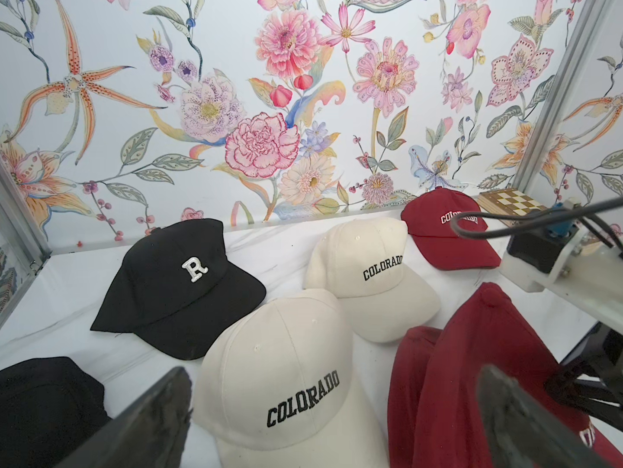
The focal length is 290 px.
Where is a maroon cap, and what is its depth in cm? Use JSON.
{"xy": [450, 252], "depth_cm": 57.3}
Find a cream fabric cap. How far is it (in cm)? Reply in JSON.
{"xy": [389, 301], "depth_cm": 46.8}
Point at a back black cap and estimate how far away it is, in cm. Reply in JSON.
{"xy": [179, 292], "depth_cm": 42.8}
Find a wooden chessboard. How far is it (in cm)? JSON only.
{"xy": [508, 202], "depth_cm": 74.5}
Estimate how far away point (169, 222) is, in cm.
63.0
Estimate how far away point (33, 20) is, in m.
0.42
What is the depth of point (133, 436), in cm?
7.0
